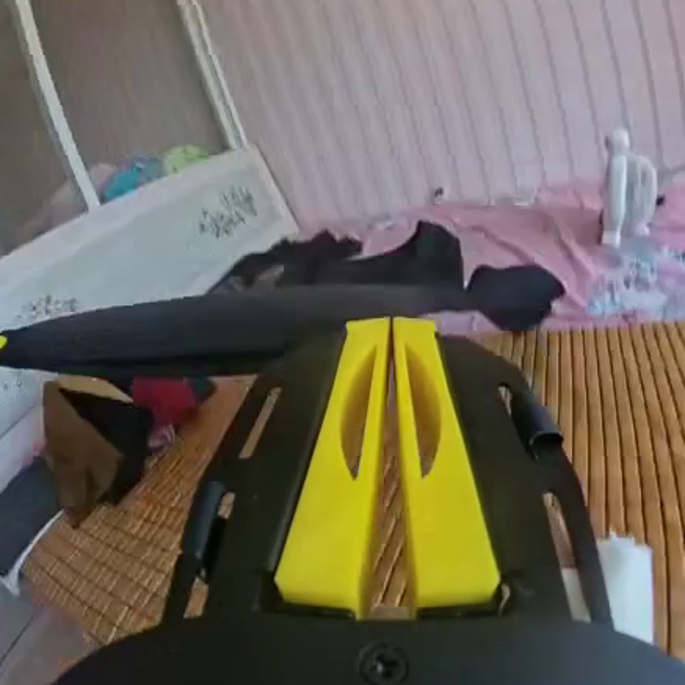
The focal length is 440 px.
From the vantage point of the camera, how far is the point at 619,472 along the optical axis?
645mm

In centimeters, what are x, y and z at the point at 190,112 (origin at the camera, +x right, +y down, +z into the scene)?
(-103.9, -151.0, 260.4)

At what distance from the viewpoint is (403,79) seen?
216.7cm

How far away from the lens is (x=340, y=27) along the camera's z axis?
2.112 meters

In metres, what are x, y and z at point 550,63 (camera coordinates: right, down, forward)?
(1.039, -1.413, 1.794)

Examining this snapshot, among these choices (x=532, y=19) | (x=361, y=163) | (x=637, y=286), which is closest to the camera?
(x=637, y=286)

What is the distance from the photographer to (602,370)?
2.852 ft

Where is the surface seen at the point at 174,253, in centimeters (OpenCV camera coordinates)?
(-85.7, -44.3, 212.6)

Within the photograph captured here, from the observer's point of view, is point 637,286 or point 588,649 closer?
point 588,649

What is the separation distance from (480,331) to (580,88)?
63.93 inches

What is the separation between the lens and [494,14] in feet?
5.807

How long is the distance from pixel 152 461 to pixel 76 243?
1.110 metres

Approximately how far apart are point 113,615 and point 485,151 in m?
2.522

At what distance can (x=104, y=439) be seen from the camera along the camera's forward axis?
1.084 metres

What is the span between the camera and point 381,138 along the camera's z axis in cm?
242.4

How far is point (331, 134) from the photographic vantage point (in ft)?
8.264

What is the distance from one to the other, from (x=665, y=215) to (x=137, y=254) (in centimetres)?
230.1

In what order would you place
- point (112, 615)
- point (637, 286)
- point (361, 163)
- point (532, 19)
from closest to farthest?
1. point (112, 615)
2. point (637, 286)
3. point (532, 19)
4. point (361, 163)

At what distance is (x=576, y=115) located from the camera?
1.887 m

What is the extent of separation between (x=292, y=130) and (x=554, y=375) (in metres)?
2.346

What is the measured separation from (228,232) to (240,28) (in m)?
1.334

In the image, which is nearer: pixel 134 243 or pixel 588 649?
pixel 588 649

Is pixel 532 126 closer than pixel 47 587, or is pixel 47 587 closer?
pixel 47 587
